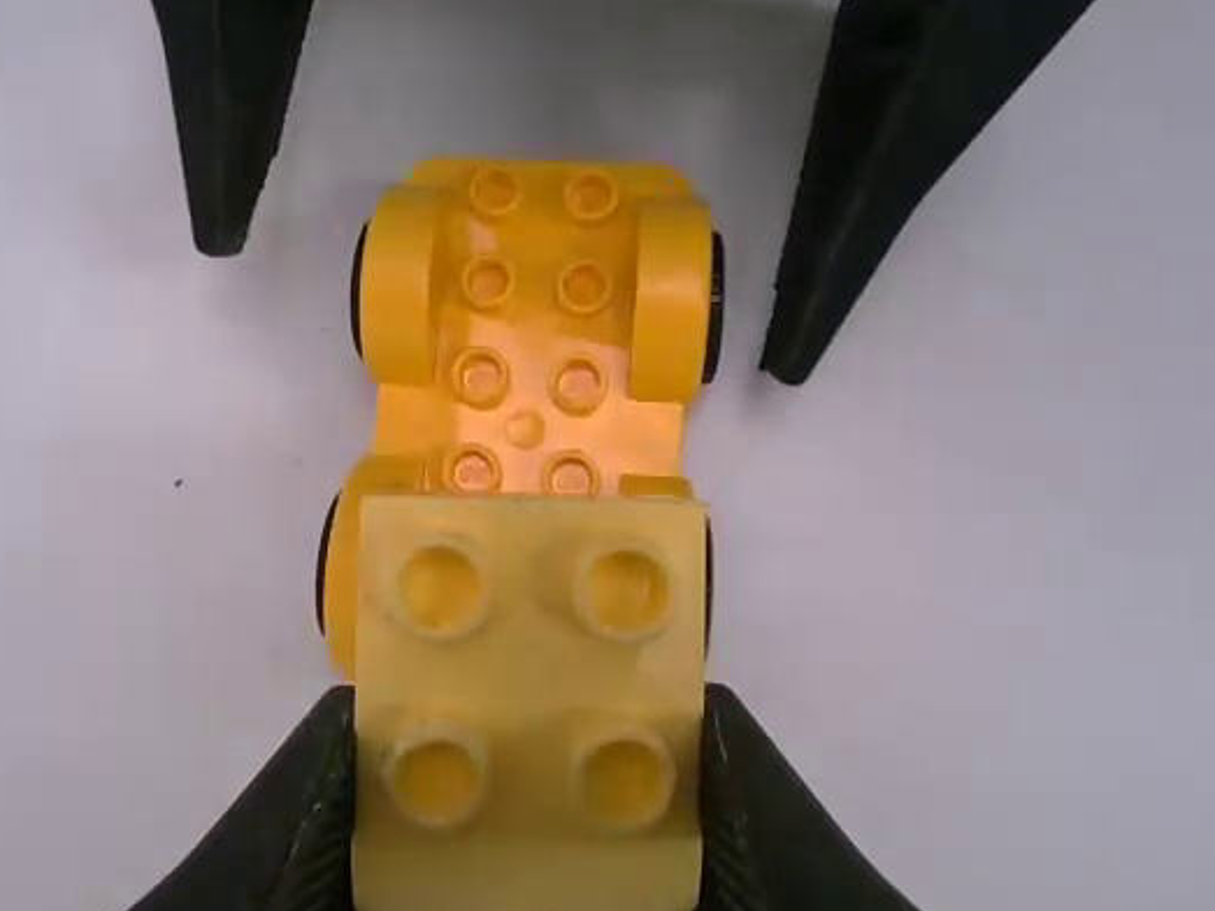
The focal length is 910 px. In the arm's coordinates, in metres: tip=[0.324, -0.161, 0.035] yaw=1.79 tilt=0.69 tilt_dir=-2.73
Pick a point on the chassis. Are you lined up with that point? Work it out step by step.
Chassis: at (533, 321)
Where the gripper would land if lowered straight down: (512, 740)
Gap right in the picture ≈ -0.003 m
Gap up in the picture ≈ 0.060 m
Picture right, in the arm's axes = (cos(yaw), sin(yaw)) = (cos(1.79), sin(1.79)) = (-0.217, 0.976)
Picture up, in the arm's axes = (-sin(yaw), cos(yaw)) = (-0.976, -0.217)
Move = gap right · picture right + gap up · picture up = -0.003 · (-0.217, 0.976) + 0.060 · (-0.976, -0.217) = (-0.058, -0.016) m
New position = tip + move = (0.324, -0.161) + (-0.058, -0.016) = (0.266, -0.177) m
Length of the move = √((-0.058)² + (-0.016)²) = 0.060 m
Lined up (within 0.02 m)? 0.060 ≥ 0.02, so no
